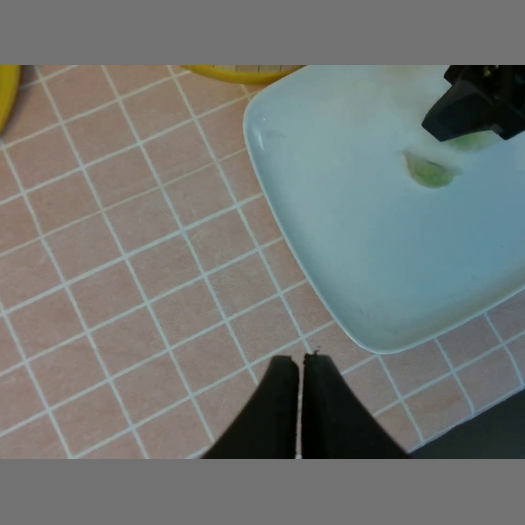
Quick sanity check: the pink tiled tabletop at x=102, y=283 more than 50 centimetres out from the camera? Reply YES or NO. NO.
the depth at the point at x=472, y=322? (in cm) Approximately 40 centimetres.
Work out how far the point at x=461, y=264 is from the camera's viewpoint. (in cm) Approximately 40 centimetres.
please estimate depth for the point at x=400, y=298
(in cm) Approximately 39 centimetres.
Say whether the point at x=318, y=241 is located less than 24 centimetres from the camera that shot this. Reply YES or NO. NO.
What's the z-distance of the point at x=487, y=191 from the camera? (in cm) Approximately 41 centimetres.
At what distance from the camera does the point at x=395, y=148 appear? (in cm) Approximately 41 centimetres.
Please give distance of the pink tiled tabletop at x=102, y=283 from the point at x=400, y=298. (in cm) Approximately 23 centimetres.
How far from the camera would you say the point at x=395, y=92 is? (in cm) Approximately 42 centimetres.
